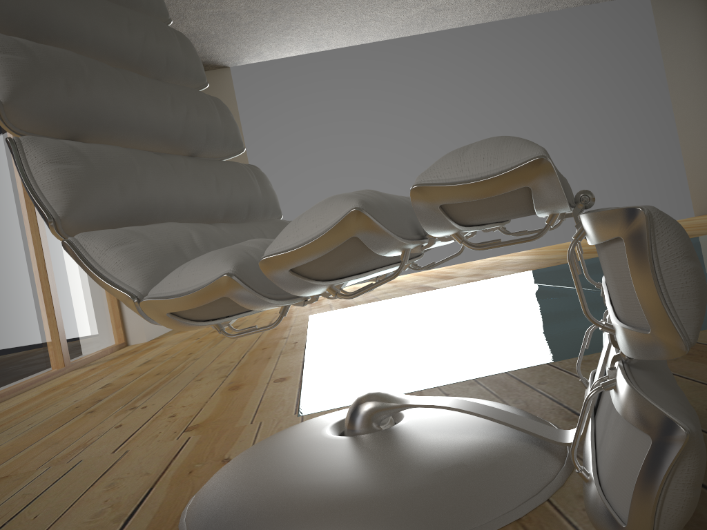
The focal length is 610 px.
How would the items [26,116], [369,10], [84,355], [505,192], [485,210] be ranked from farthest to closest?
1. [369,10]
2. [84,355]
3. [26,116]
4. [485,210]
5. [505,192]

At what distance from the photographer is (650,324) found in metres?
0.49

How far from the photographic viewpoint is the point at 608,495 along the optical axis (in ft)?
1.78

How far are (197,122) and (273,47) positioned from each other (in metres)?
5.25

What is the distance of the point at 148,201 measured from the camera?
0.82 meters

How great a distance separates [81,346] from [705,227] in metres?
4.35

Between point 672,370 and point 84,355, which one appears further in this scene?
point 84,355

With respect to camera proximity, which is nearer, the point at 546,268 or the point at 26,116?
the point at 26,116

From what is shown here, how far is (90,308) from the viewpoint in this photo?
143 inches

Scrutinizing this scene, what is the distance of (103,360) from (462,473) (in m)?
3.10

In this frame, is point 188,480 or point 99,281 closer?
point 99,281

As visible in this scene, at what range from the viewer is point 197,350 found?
2.92 metres

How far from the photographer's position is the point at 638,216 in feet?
1.57

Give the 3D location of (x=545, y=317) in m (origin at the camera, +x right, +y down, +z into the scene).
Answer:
(0.60, 0.22, 1.90)

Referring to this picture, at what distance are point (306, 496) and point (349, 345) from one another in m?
1.42

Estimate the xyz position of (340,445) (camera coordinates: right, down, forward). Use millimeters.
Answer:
(-17, 260, 801)

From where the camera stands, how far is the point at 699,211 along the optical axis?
6.57m

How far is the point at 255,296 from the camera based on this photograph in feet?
2.09

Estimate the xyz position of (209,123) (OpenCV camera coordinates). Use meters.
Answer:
(-0.26, -0.22, 1.09)

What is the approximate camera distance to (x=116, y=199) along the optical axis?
2.52 feet

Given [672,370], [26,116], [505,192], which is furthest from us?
[672,370]

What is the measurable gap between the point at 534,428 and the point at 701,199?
6811mm

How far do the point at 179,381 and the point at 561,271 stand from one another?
2135 mm
